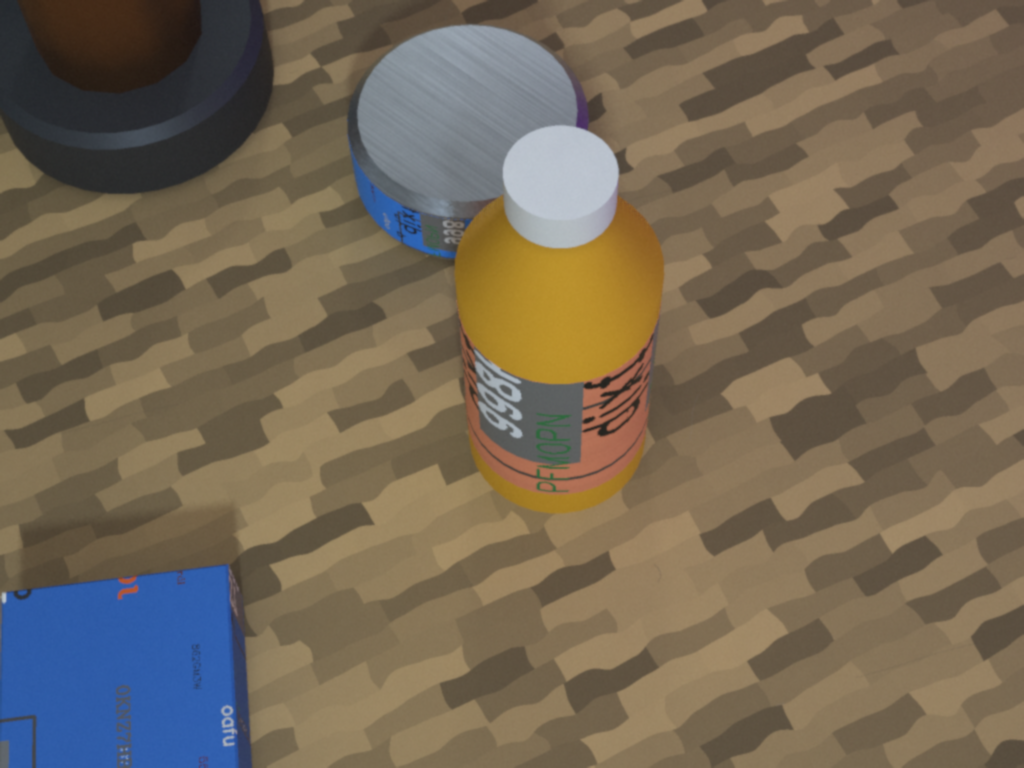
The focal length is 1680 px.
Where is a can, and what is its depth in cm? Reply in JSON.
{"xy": [451, 126], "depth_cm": 58.6}
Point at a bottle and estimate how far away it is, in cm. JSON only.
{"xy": [558, 325], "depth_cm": 45.6}
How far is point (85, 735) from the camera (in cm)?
49.0
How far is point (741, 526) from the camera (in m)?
0.550
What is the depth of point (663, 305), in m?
0.590
